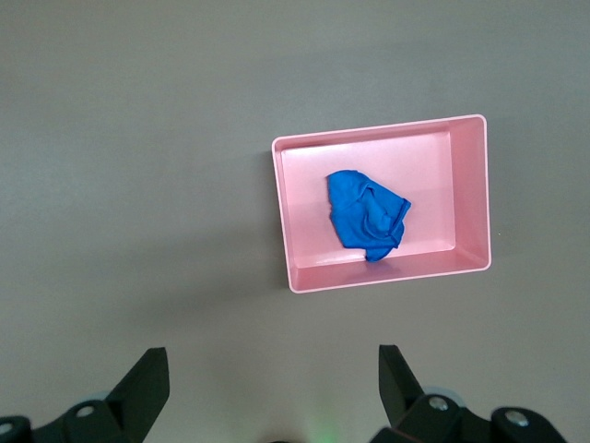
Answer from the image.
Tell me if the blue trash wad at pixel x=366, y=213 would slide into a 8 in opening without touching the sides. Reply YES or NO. YES
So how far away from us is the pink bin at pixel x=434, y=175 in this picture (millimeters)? Looks like 629 mm.
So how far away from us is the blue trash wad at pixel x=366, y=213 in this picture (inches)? About 24.4 in.
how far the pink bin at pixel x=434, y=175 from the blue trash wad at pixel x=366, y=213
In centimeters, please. Around 14.0 cm.
